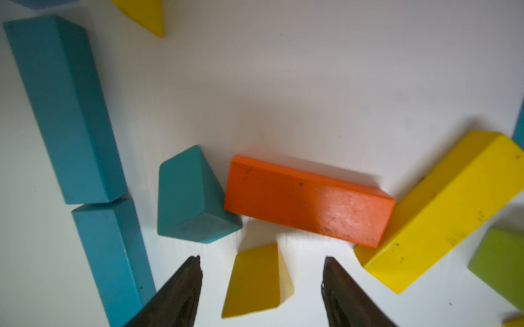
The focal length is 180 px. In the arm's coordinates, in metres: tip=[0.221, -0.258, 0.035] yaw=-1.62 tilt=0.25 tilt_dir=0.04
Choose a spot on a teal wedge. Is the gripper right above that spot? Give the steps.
Teal wedge: pixel (190, 195)
Spot straight below the gripper: (262, 235)
Offset right in the image ≈ -0.036 m
Offset up in the image ≈ 0.034 m
Image right, in the arm's axes = (cos(yaw), sin(yaw)) = (cos(-1.62), sin(-1.62)) = (-0.049, -0.999)
Image up, in the arm's axes = (-sin(yaw), cos(yaw)) = (0.999, -0.049)
Move = offset right * image right + offset up * image up = -0.036 * (-0.049, -0.999) + 0.034 * (0.999, -0.049) = (0.036, 0.034) m
Goal = tip + move = (0.221, -0.258) + (0.036, 0.034) = (0.257, -0.224) m
Distance to move = sqrt(0.036^2 + 0.034^2) = 0.050 m
Lined up (within 0.02 m)? 0.050 >= 0.02, so no
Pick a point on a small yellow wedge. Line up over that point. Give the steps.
Small yellow wedge: pixel (255, 283)
Spot straight below the gripper: (262, 235)
Offset right in the image ≈ -0.003 m
Offset up in the image ≈ -0.007 m
Image right, in the arm's axes = (cos(yaw), sin(yaw)) = (cos(-1.62), sin(-1.62)) = (-0.049, -0.999)
Image up, in the arm's axes = (-sin(yaw), cos(yaw)) = (0.999, -0.049)
Move = offset right * image right + offset up * image up = -0.003 * (-0.049, -0.999) + (-0.007) * (0.999, -0.049) = (-0.007, 0.003) m
Goal = tip + move = (0.221, -0.258) + (-0.007, 0.003) = (0.214, -0.255) m
Distance to move = sqrt((-0.007)^2 + 0.003^2) = 0.008 m
Lined up before the move (within 0.02 m)? 0.008 < 0.02, so yes
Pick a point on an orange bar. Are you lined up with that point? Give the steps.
Orange bar: pixel (306, 200)
Spot straight below the gripper: (262, 235)
Offset right in the image ≈ 0.025 m
Offset up in the image ≈ 0.030 m
Image right, in the arm's axes = (cos(yaw), sin(yaw)) = (cos(-1.62), sin(-1.62)) = (-0.049, -0.999)
Image up, in the arm's axes = (-sin(yaw), cos(yaw)) = (0.999, -0.049)
Move = offset right * image right + offset up * image up = 0.025 * (-0.049, -0.999) + 0.030 * (0.999, -0.049) = (0.029, -0.026) m
Goal = tip + move = (0.221, -0.258) + (0.029, -0.026) = (0.250, -0.284) m
Distance to move = sqrt(0.029^2 + (-0.026)^2) = 0.039 m
Lined up (within 0.02 m)? 0.039 >= 0.02, so no
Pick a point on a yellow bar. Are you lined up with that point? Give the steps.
Yellow bar: pixel (442, 209)
Spot straight below the gripper: (262, 235)
Offset right in the image ≈ 0.093 m
Offset up in the image ≈ 0.028 m
Image right, in the arm's axes = (cos(yaw), sin(yaw)) = (cos(-1.62), sin(-1.62)) = (-0.049, -0.999)
Image up, in the arm's axes = (-sin(yaw), cos(yaw)) = (0.999, -0.049)
Move = offset right * image right + offset up * image up = 0.093 * (-0.049, -0.999) + 0.028 * (0.999, -0.049) = (0.023, -0.094) m
Goal = tip + move = (0.221, -0.258) + (0.023, -0.094) = (0.244, -0.352) m
Distance to move = sqrt(0.023^2 + (-0.094)^2) = 0.097 m
Lined up (within 0.02 m)? 0.097 >= 0.02, so no
